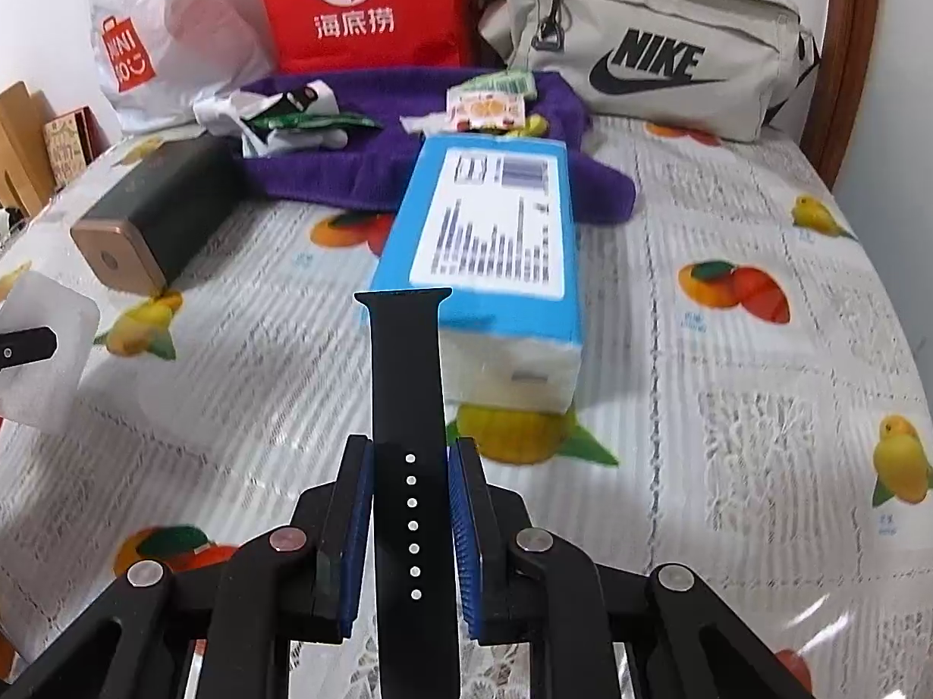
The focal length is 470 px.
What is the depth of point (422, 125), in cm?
33.7
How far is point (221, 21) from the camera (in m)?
0.436
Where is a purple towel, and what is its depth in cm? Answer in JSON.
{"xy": [369, 173], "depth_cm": 30.8}
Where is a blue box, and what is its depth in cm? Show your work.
Pixel: (483, 227)
Edge pixels: (379, 263), (577, 278)
Size in the image = √((577 - 379)² + (278 - 263)²) = 199 px
True size ≈ 8.5 cm
Depth = focal length × true size / size in the image = 470 × 8.5 / 199 = 20.1 cm
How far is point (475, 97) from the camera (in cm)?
34.2
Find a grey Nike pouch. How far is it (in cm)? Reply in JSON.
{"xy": [676, 46], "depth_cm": 33.3}
